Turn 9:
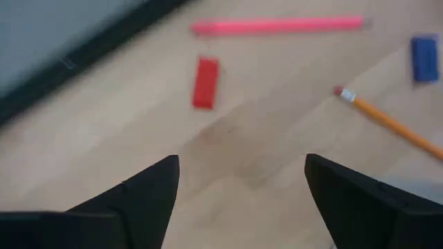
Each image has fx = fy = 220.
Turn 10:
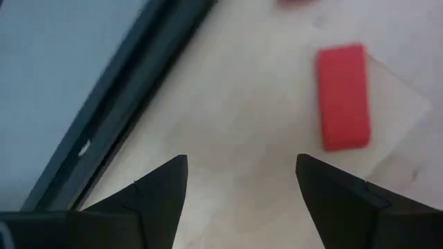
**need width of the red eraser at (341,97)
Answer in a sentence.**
I'd estimate 21 millimetres.

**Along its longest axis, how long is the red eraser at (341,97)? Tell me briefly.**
About 46 millimetres, I think.

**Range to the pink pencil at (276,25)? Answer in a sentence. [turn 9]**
The depth is 223 millimetres.

